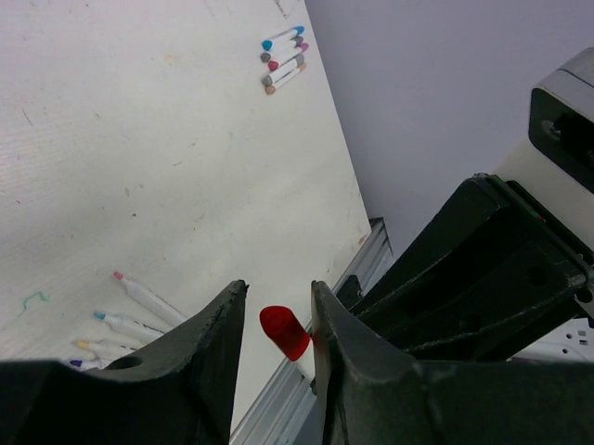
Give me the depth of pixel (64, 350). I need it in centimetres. Approximately 25.6 centimetres.
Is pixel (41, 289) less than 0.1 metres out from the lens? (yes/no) no
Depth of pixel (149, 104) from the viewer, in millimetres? I'd estimate 337 millimetres.
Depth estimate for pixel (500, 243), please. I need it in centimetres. Around 16.2 centimetres.
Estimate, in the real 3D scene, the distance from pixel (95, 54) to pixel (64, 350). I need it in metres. Roughly 0.235 metres.
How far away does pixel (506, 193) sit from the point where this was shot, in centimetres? Around 16.2 centimetres.
